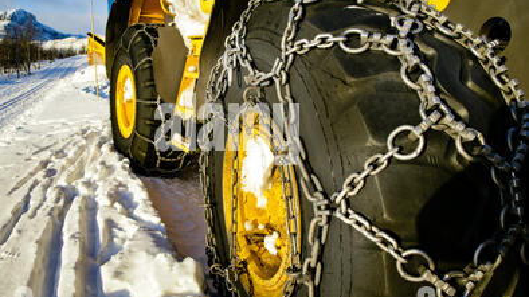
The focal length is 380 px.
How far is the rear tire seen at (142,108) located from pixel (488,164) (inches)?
About 116.0 inches.
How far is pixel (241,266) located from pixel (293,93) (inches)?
About 52.8 inches.
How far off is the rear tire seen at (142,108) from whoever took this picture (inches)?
About 153.0 inches.
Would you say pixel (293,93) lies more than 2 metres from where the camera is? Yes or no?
Yes.
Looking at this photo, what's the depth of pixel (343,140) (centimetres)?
About 258.6 centimetres.
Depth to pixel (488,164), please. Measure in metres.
About 2.513 metres.
